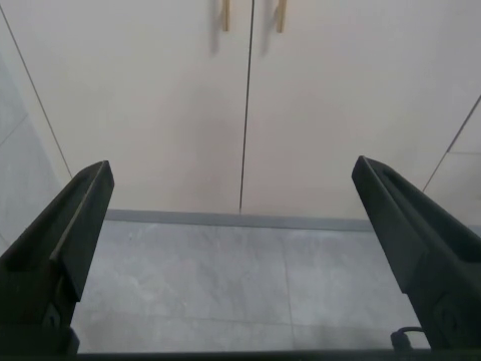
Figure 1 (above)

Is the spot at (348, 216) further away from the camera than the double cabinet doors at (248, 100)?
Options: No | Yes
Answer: Yes
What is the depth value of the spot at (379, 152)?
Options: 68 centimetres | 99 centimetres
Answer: 68 centimetres
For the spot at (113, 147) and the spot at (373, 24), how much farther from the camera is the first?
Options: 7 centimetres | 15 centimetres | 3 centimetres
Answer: 15 centimetres
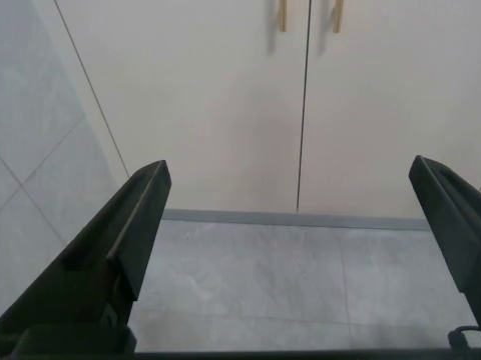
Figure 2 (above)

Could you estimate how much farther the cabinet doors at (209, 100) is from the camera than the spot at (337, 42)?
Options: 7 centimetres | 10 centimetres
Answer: 10 centimetres
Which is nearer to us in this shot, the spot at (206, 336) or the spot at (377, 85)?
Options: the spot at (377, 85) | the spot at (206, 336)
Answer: the spot at (377, 85)
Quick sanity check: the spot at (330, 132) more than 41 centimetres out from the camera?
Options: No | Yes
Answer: Yes
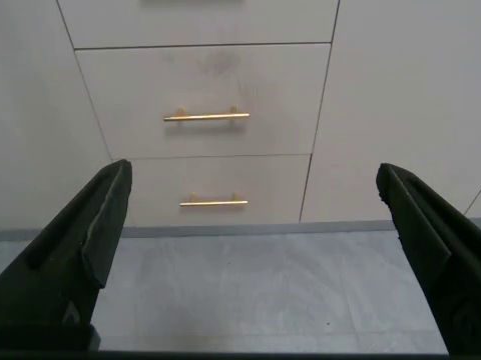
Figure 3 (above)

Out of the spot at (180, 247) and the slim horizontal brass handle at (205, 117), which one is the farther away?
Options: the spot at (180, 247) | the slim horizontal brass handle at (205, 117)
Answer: the spot at (180, 247)
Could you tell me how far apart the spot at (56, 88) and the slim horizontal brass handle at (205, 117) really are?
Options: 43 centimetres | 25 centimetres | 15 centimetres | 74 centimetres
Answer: 25 centimetres
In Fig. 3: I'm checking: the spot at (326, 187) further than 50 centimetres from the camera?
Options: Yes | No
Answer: Yes
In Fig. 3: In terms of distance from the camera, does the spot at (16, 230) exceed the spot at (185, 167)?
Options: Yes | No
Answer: Yes
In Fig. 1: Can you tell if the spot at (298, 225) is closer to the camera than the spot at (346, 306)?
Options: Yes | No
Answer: No
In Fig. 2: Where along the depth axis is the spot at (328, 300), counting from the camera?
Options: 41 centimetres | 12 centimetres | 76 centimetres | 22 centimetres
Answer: 76 centimetres
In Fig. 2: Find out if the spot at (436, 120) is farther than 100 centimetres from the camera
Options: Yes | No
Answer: No
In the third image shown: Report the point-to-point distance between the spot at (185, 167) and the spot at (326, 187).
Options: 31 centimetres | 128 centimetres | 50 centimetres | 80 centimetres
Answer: 31 centimetres
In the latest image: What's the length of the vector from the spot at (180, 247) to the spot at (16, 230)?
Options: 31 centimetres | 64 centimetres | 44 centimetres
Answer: 44 centimetres
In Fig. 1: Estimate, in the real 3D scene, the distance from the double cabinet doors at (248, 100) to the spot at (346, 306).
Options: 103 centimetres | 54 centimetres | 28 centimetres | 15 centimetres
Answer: 54 centimetres
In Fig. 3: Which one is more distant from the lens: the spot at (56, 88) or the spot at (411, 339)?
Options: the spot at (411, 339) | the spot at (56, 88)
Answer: the spot at (411, 339)
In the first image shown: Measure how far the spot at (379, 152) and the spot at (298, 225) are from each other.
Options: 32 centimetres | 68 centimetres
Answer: 32 centimetres
